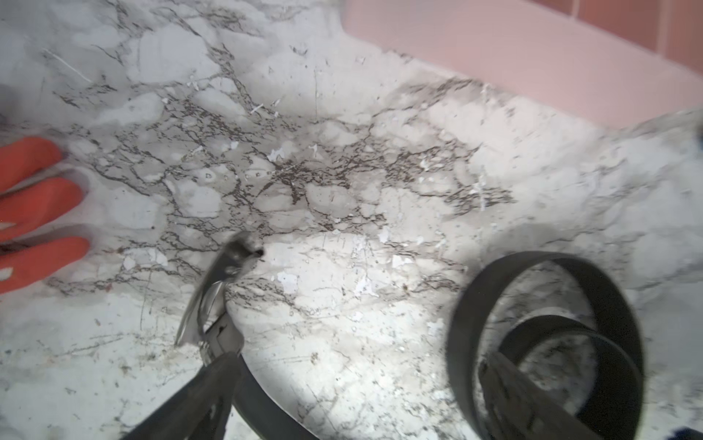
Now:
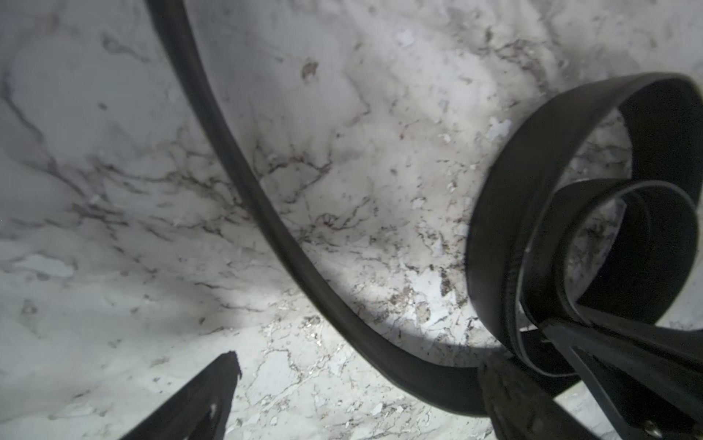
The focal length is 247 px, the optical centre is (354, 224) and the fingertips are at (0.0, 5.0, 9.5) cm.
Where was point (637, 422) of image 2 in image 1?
out of view
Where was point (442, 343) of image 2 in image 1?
out of view
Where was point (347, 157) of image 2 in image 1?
[345, 387]
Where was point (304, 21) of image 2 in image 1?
[307, 339]
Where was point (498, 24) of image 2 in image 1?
[408, 279]
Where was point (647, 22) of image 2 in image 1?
[517, 212]
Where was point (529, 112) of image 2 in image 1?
[453, 306]
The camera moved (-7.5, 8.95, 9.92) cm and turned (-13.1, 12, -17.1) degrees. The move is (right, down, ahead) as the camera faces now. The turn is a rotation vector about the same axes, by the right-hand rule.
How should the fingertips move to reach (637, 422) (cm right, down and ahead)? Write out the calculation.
In image 1: out of view, so can't triangulate
Depth by eye ≈ 11.5 cm
Right of the camera ≈ 13.3 cm
Down from the camera ≈ 8.7 cm
Offset = (right, down, depth) − fingertips = (13.3, 8.7, 11.5) − (0.0, 5.0, 9.5) = (13.3, 3.7, 2.0) cm
Between the fingers? no
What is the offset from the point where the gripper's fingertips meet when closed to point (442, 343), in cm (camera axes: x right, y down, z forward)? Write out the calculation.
In image 1: out of view, so can't triangulate
Depth by eye ≈ 16.4 cm
Right of the camera ≈ 5.9 cm
Down from the camera ≈ 7.4 cm
Offset = (right, down, depth) − fingertips = (5.9, 7.4, 16.4) − (0.0, 5.0, 9.5) = (5.9, 2.4, 6.9) cm
Between the fingers? no
